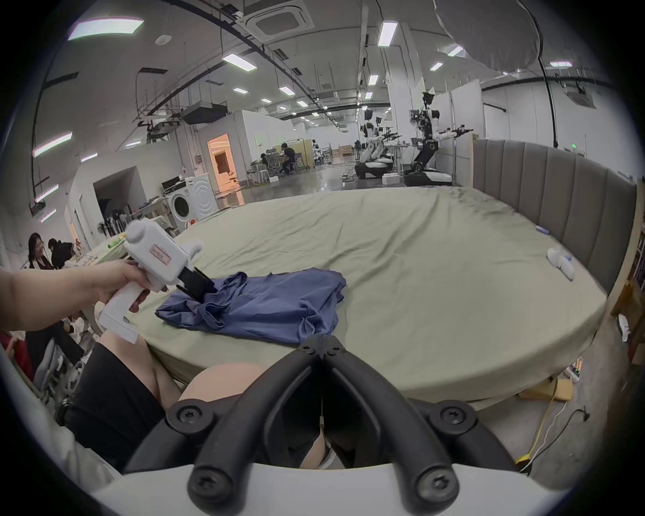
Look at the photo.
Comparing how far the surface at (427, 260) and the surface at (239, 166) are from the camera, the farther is the surface at (239, 166).
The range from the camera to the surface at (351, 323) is 30.9 centimeters.
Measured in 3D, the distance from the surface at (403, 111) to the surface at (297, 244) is 653.9 centimeters.
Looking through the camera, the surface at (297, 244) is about 59.2 centimeters away.
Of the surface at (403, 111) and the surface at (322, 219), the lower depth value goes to the surface at (322, 219).
